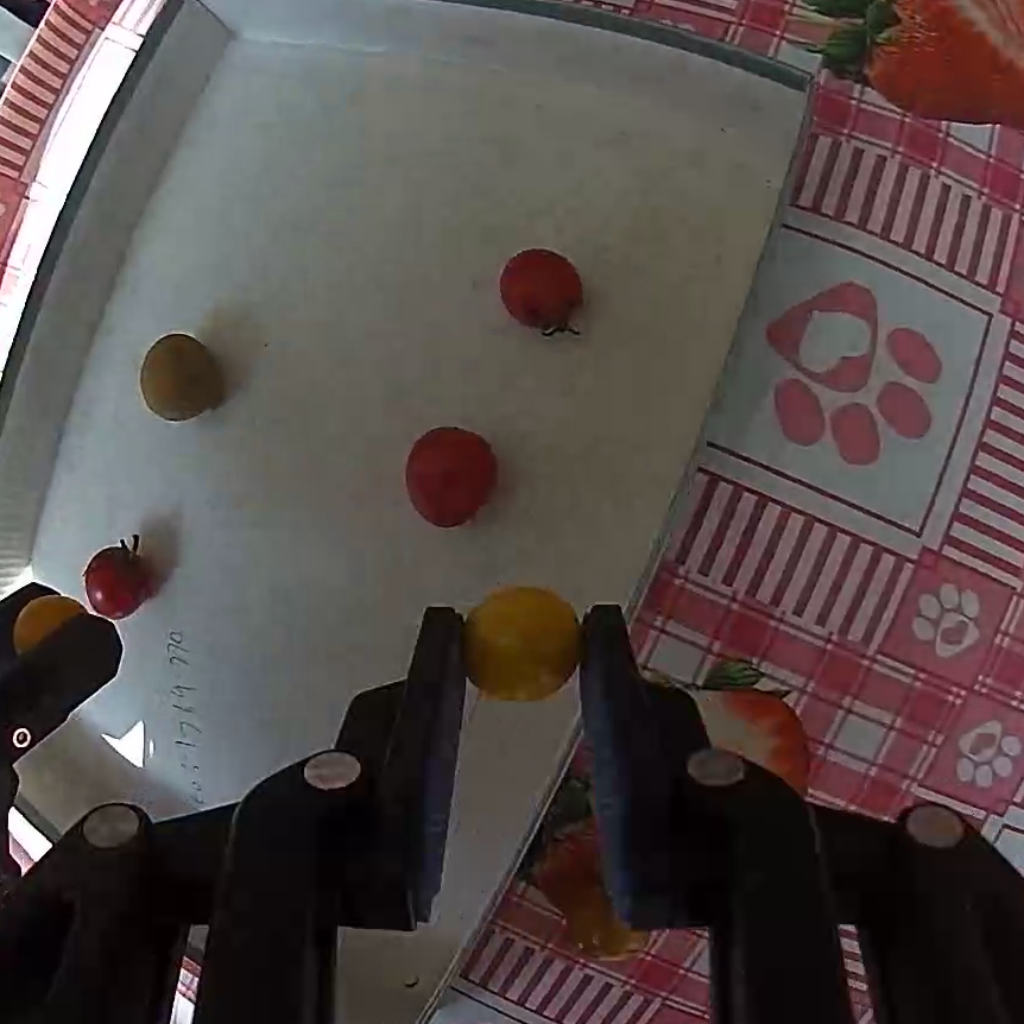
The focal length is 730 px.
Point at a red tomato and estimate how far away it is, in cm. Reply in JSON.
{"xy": [453, 465], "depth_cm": 17.1}
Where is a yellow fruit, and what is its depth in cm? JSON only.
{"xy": [519, 636], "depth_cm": 11.0}
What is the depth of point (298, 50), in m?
0.215
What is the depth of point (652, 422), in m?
0.176
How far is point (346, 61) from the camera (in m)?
0.209
